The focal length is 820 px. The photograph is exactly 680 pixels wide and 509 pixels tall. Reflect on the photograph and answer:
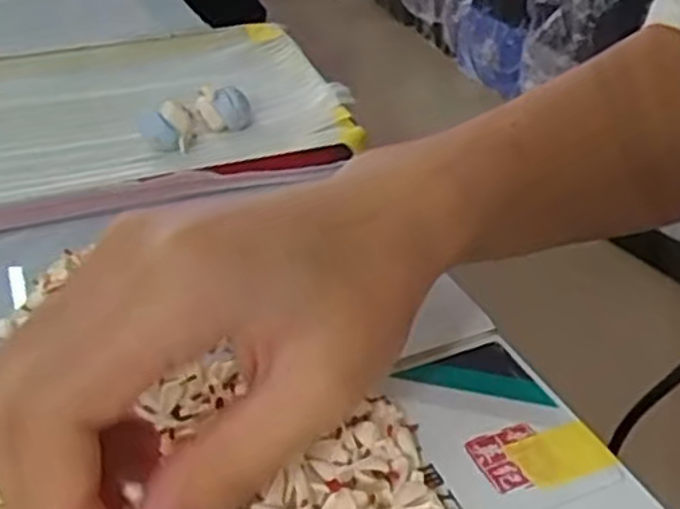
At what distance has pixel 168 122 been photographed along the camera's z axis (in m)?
0.41

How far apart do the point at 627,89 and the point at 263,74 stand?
0.25m

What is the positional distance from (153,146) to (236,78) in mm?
97

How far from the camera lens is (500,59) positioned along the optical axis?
275.3 cm

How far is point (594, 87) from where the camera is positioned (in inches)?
11.70

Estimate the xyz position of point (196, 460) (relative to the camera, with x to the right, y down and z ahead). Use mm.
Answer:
(-32, 45, 182)

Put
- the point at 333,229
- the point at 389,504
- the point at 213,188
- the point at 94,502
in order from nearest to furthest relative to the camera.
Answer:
1. the point at 94,502
2. the point at 333,229
3. the point at 389,504
4. the point at 213,188

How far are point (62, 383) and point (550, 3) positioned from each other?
2291 millimetres

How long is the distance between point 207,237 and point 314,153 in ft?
0.71

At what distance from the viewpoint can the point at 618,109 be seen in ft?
0.96

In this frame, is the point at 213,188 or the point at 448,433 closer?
the point at 448,433

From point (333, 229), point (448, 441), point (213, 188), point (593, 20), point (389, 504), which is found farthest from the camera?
point (593, 20)

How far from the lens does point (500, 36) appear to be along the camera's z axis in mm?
2654

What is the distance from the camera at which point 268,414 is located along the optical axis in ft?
0.61

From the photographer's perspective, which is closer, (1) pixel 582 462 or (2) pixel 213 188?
(1) pixel 582 462

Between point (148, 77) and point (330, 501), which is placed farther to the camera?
point (148, 77)

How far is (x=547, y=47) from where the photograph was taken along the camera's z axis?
7.624 feet

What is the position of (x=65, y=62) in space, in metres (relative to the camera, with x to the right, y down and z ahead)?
(-0.168, -0.118, 0.512)

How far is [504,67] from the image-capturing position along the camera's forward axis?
2.78m

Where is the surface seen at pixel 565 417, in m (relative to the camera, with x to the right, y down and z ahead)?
(0.070, 0.050, 0.251)

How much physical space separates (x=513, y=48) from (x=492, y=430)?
8.516 ft

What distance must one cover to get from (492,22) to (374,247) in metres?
2.59

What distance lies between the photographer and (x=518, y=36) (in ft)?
8.66
